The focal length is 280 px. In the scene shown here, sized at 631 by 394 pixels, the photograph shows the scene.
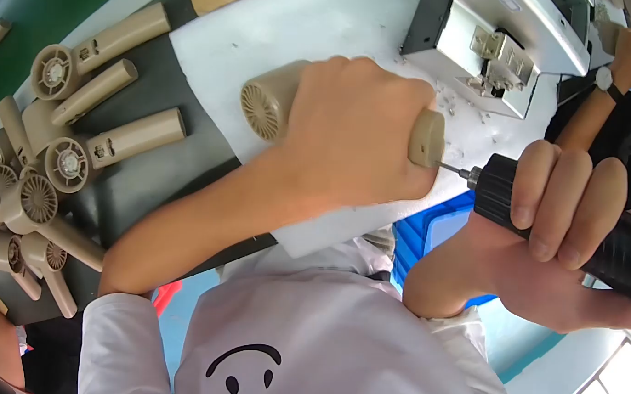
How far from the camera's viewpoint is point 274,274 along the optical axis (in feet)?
1.290

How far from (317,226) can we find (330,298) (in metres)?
0.088

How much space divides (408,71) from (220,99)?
0.190m

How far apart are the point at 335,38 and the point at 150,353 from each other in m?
0.329

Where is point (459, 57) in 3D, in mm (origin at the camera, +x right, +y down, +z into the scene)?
(121, -110, 190)

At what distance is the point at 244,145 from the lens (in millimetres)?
261

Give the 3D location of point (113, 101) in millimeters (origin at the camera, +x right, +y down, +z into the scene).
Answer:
(-212, -100, 231)

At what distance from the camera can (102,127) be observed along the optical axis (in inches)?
9.29

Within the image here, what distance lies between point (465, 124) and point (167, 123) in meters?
0.321

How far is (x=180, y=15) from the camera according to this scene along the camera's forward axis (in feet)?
0.680

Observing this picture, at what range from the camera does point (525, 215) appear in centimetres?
9.8

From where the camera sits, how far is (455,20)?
177 millimetres

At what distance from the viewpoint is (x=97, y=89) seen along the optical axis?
7.78 inches

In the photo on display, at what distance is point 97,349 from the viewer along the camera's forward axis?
15.9cm

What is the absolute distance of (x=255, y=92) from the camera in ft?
0.658

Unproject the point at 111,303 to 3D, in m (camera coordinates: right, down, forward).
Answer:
(-0.177, 0.099, 0.191)
